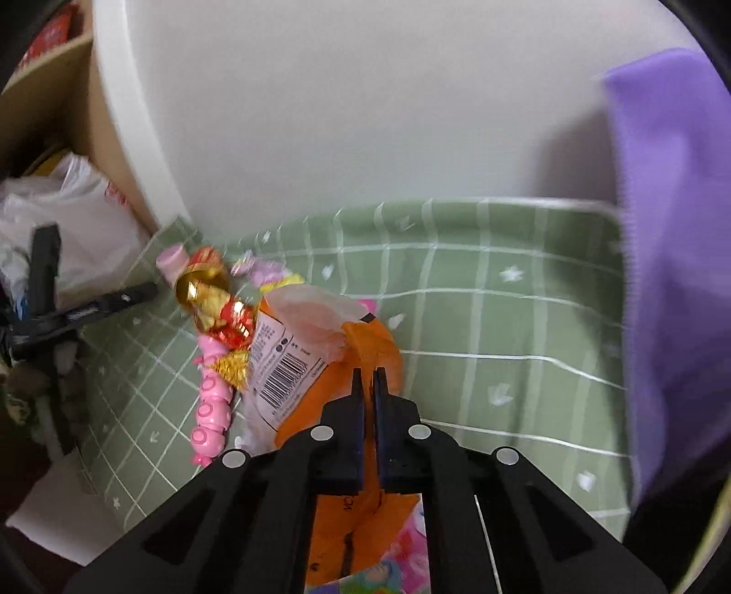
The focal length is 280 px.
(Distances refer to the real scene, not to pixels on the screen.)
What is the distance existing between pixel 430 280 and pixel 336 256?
0.376ft

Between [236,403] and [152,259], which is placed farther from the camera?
[152,259]

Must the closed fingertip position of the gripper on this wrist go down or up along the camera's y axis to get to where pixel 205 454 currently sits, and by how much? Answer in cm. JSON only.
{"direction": "down", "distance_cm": 8.0}

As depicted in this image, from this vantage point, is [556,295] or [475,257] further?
[475,257]

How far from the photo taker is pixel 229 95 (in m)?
0.222

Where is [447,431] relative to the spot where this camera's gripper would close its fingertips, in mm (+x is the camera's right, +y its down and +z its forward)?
(53, 46, 39)

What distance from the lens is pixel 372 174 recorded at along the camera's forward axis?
24.9 cm

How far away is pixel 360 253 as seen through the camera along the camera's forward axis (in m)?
0.277

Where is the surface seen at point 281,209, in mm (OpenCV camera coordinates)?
(-105, -122, 327)

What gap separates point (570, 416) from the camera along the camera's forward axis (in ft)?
0.412

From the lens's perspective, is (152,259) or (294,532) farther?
(152,259)

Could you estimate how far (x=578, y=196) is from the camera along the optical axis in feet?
0.565

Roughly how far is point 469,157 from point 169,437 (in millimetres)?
363

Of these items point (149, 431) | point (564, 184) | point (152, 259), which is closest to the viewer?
point (564, 184)

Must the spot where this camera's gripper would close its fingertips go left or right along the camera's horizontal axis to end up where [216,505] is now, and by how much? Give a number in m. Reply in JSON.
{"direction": "left", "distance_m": 0.036}

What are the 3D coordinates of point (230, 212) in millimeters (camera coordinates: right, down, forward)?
(-198, -140, 367)

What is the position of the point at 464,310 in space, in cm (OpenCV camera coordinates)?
(7.2, 0.3, 19.6)

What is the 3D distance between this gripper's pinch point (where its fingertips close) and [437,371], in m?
0.080

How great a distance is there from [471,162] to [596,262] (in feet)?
0.432

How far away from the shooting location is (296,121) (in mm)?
231

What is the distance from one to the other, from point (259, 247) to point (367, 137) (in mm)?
223

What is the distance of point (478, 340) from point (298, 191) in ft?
0.808

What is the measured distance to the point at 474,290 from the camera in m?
0.198

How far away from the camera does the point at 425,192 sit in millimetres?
240

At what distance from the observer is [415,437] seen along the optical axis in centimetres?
7.4

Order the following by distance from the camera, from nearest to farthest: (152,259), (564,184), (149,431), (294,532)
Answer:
(294,532) < (564,184) < (149,431) < (152,259)

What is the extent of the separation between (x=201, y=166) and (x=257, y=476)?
41.3cm
